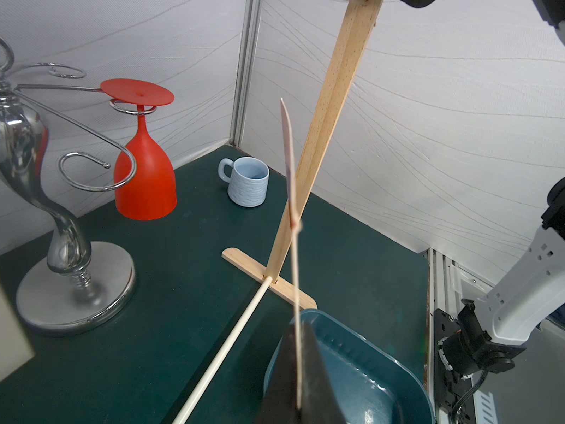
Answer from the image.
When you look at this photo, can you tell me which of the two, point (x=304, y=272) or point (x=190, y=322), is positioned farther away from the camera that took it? Point (x=304, y=272)
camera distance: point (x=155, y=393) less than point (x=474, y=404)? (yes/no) Yes
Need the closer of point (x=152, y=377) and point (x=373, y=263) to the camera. Point (x=152, y=377)
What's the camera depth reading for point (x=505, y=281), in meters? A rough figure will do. 0.35 m
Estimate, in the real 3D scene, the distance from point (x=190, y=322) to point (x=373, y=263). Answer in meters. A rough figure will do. 0.43 m
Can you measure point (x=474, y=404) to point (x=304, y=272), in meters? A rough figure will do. 0.38 m
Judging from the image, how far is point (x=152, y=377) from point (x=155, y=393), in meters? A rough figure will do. 0.02 m
